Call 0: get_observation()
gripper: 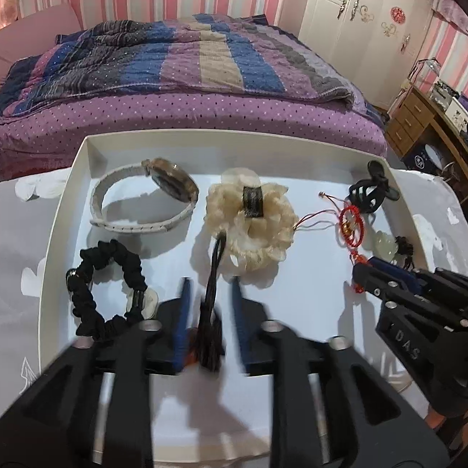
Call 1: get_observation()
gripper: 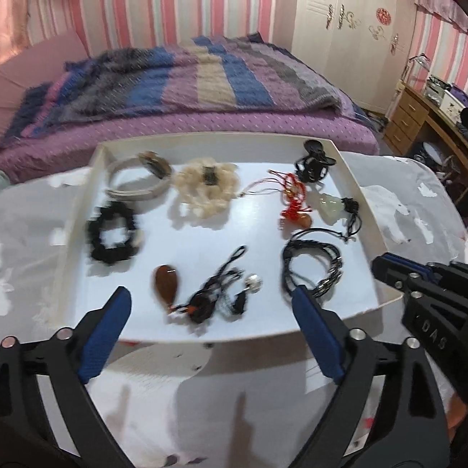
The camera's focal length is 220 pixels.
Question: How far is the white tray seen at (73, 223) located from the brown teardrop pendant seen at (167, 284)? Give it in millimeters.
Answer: The white tray seen at (73, 223) and the brown teardrop pendant seen at (167, 284) sit about 114 millimeters from each other.

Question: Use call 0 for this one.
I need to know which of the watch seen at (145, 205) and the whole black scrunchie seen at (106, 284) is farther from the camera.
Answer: Of the watch seen at (145, 205) and the whole black scrunchie seen at (106, 284), the one farther from the camera is the watch.

